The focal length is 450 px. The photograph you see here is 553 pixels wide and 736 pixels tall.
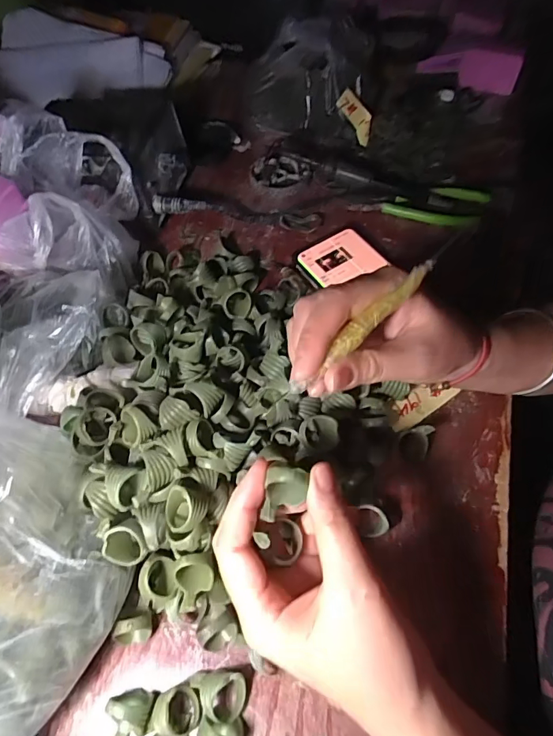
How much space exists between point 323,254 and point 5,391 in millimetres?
306

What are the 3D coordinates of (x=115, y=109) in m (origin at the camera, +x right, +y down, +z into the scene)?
(-0.163, -0.261, 0.453)

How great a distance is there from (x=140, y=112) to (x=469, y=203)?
0.360 metres

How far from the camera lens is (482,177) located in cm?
52.3

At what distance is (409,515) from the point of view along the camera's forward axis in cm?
32.6

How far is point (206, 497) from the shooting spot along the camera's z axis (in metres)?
0.279

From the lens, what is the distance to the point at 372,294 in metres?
0.245

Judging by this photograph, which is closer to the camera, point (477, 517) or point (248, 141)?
point (477, 517)

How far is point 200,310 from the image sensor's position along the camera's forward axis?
1.336ft

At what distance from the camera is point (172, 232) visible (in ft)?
1.607

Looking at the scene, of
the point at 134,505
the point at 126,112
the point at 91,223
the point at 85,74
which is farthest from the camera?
the point at 85,74

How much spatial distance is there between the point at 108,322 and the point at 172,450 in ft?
0.518

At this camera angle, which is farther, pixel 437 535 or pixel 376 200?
pixel 376 200

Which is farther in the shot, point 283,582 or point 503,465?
point 503,465

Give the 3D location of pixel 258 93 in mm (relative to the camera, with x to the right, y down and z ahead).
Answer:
(-22, -344, 562)

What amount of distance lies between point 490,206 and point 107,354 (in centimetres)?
43.3

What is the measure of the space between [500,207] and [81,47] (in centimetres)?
56.3

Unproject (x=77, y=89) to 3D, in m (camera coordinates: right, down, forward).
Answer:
(-0.256, -0.359, 0.577)

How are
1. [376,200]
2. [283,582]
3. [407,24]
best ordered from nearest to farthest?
1. [283,582]
2. [376,200]
3. [407,24]

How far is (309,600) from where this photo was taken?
215 millimetres

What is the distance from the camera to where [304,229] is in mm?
488

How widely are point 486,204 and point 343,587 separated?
0.456m

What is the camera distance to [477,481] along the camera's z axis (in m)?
0.338
